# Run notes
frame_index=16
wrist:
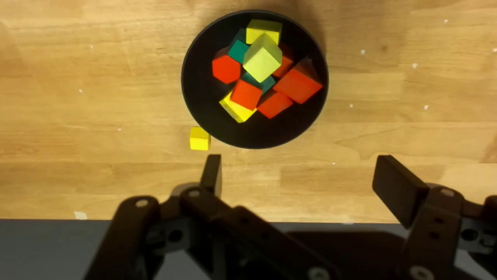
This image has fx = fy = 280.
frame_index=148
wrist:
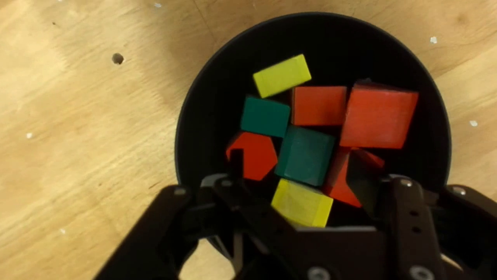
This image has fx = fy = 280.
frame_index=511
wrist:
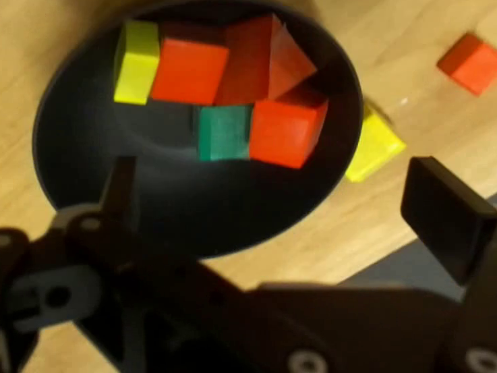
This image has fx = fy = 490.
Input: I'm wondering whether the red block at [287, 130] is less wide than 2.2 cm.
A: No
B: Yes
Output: A
